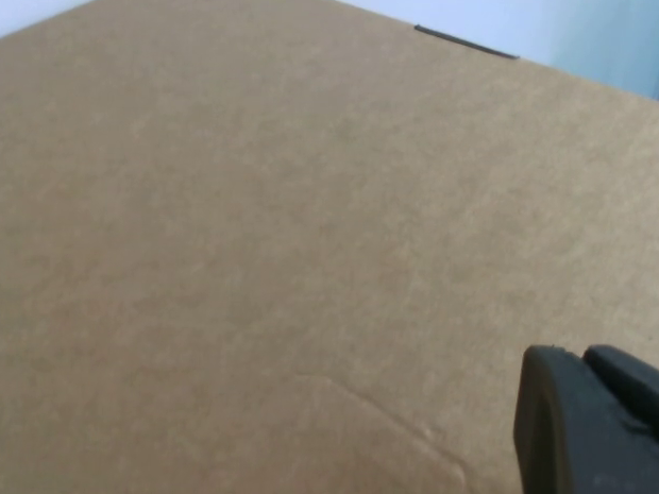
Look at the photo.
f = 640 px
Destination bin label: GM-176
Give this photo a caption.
A plain brown surface seen up close, with dark gripper fingers at the lower right.
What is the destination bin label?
The destination bin label is GM-176.
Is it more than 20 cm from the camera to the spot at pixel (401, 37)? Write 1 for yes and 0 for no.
1
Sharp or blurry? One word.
Blurry
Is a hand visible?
No, there is no hand in view.
